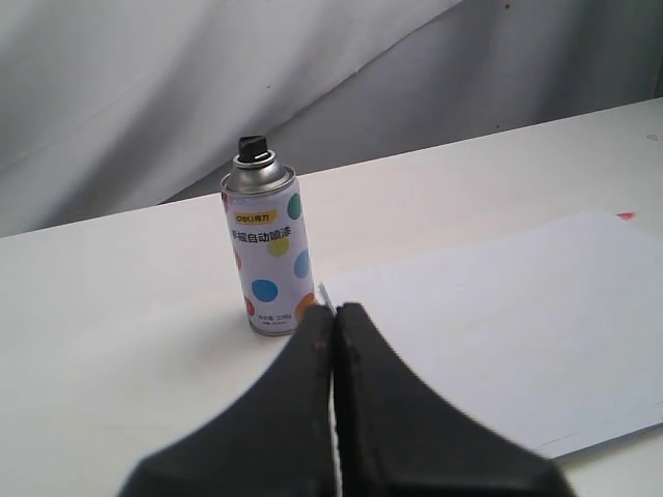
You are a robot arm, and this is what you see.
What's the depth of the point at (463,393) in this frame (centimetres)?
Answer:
roughly 34.3 centimetres
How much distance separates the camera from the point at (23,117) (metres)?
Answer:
roughly 0.803 metres
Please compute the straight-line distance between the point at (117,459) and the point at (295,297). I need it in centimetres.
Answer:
roughly 16.5 centimetres
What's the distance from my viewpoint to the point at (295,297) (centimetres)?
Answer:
roughly 41.6 centimetres
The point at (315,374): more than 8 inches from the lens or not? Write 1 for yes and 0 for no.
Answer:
0
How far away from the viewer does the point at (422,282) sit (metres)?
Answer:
roughly 0.460 metres
